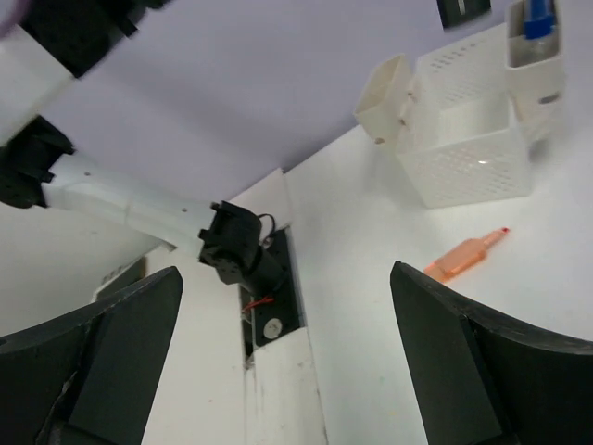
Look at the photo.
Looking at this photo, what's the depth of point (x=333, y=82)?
26 in.
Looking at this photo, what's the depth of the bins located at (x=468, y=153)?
15 in.
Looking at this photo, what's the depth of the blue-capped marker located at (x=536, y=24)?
13 in.
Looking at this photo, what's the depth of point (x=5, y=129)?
13 in.
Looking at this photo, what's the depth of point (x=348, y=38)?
24 in.
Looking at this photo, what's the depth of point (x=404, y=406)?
14 in.
